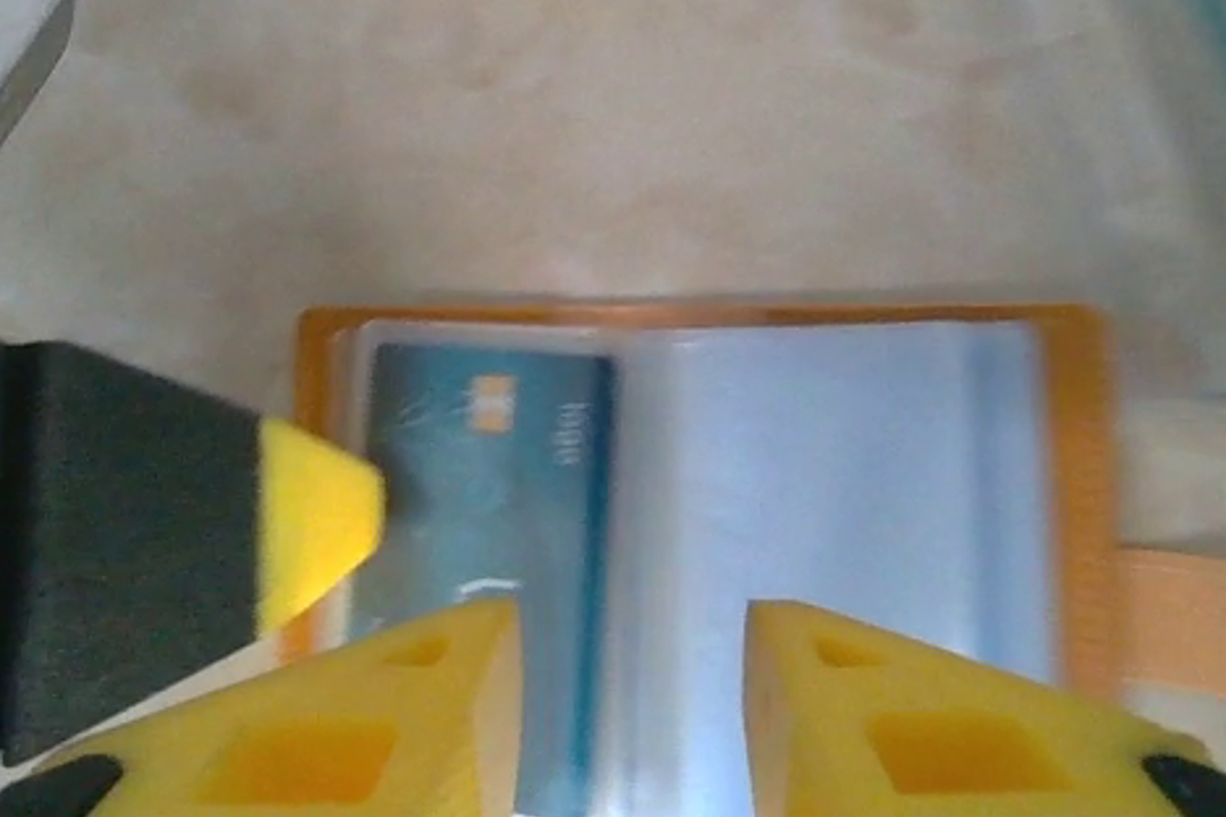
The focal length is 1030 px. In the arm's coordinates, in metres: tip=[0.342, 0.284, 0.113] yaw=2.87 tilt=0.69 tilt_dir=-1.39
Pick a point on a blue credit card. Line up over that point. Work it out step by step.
Blue credit card: pixel (485, 435)
Spot straight below the gripper: (811, 543)
Offset right in the picture ≈ -0.063 m
Offset up in the picture ≈ 0.019 m
Picture right, in the arm's axes = (cos(yaw), sin(yaw)) = (cos(2.87), sin(2.87)) = (-0.963, 0.268)
Picture up, in the arm's axes = (-sin(yaw), cos(yaw)) = (-0.268, -0.963)
Move = offset right * picture right + offset up * picture up = -0.063 * (-0.963, 0.268) + 0.019 * (-0.268, -0.963) = (0.056, -0.035) m
Target = tip + move = (0.342, 0.284) + (0.056, -0.035) = (0.398, 0.249) m
Distance to move = sqrt(0.056^2 + (-0.035)^2) = 0.066 m
Lined up before the move (within 0.02 m)? 0.066 >= 0.02, so no
